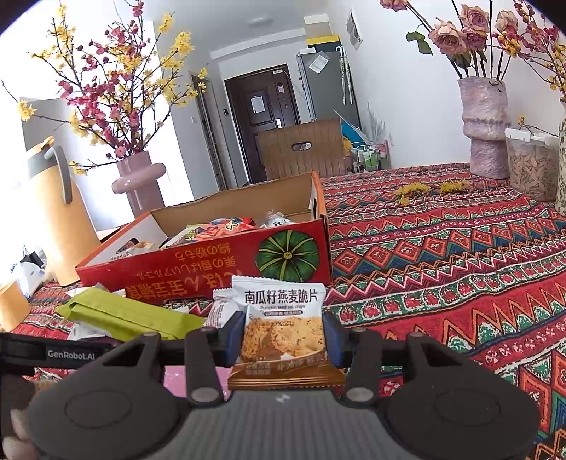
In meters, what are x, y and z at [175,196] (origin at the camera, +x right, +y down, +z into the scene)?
(-1.252, -0.678, 2.827)

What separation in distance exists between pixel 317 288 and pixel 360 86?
2.73 metres

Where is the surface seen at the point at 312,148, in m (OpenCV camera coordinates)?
(0.136, -0.497, 1.147)

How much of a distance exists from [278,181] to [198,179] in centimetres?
286.6

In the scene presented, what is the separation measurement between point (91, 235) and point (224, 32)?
412.1 centimetres

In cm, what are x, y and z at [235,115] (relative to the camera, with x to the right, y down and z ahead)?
(-87.5, -253.5, 425.8)

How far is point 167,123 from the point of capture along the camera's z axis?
242.7cm

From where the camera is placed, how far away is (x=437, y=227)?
0.993 ft

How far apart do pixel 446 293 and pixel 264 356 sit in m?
0.17

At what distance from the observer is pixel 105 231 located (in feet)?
2.52

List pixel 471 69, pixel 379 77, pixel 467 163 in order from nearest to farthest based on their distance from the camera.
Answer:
pixel 471 69
pixel 467 163
pixel 379 77

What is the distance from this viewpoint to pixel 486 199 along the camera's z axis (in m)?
0.35

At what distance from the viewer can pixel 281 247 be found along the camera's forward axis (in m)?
0.23

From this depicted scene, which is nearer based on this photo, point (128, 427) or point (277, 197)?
point (128, 427)

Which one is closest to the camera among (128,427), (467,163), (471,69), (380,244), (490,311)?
(128,427)

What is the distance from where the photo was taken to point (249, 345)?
0.420 ft

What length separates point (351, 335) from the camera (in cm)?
9.6

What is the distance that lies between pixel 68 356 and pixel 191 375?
0.15 meters

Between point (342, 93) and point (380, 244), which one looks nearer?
point (380, 244)

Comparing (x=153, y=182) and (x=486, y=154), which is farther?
(x=153, y=182)

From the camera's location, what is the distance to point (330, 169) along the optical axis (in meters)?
1.15

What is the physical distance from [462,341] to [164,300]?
0.29 m

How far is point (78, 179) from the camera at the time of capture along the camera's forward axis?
2.72m
